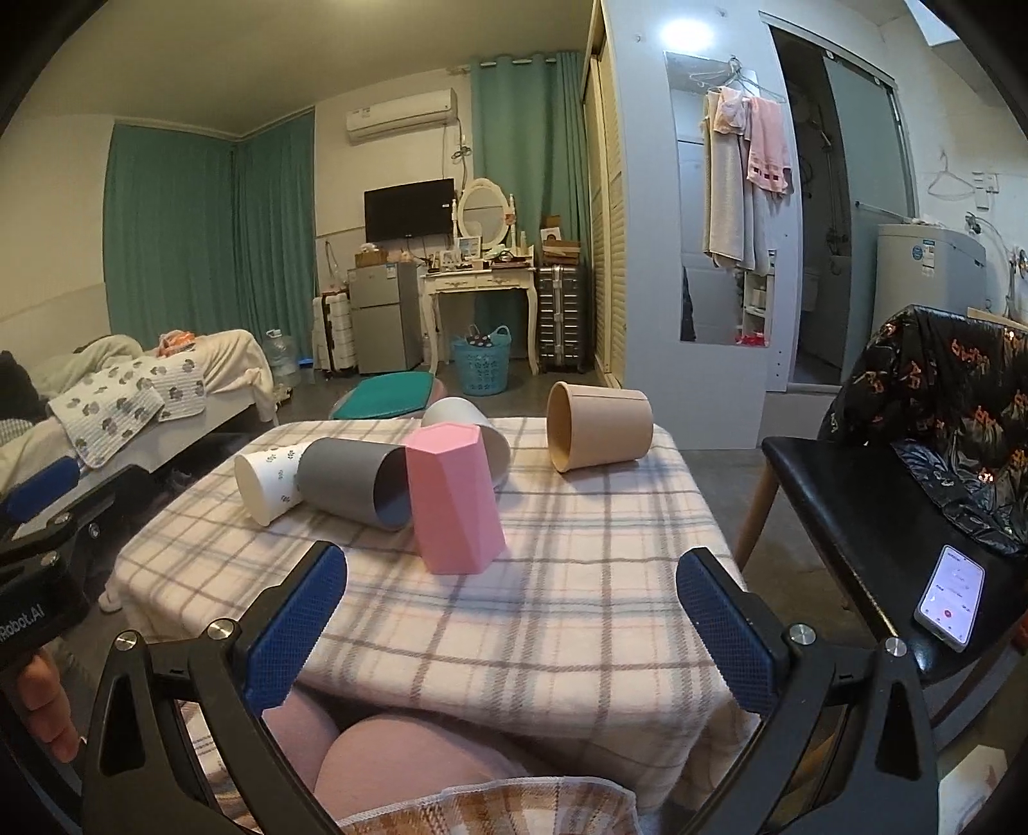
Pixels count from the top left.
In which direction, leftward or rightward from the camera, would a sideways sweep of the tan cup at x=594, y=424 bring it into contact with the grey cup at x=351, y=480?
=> leftward
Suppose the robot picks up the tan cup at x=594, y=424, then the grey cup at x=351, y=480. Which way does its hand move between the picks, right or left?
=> left
